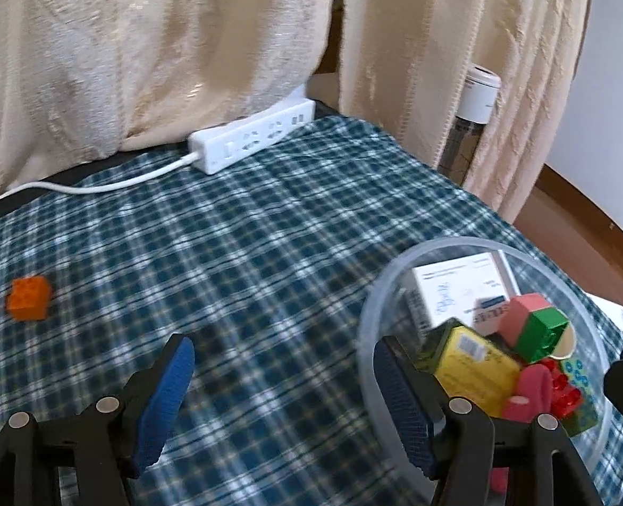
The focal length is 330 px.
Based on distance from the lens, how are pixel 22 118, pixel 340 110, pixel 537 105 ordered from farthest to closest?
pixel 537 105, pixel 340 110, pixel 22 118

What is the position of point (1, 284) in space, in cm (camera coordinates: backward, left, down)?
(-20.3, 29.0, 3.0)

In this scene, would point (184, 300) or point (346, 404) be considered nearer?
point (346, 404)

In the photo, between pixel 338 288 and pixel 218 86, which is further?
pixel 218 86

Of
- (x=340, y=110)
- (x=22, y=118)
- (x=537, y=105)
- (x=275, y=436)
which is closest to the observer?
(x=275, y=436)

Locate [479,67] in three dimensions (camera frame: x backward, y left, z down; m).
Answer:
(-0.497, -0.332, -0.352)

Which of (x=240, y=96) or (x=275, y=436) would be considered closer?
(x=275, y=436)

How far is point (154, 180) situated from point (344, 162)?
0.218 meters

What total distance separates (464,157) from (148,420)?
0.686 metres

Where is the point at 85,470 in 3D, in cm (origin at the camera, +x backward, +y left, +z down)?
(-4.5, 4.7, 4.7)

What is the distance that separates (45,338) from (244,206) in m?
0.215

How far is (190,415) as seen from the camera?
0.554 ft

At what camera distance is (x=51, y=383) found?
160 millimetres

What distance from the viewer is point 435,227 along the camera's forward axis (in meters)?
0.308

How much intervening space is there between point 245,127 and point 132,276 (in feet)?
0.675

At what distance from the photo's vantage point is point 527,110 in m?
0.874

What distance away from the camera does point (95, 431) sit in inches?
2.28

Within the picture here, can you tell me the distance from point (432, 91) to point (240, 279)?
16.96 inches

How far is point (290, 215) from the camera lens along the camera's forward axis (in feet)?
0.995

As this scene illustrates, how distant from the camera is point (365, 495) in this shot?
0.479ft

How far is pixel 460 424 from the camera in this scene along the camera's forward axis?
0.069 metres

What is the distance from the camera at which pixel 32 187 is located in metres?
0.297

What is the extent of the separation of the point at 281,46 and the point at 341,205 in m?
0.173
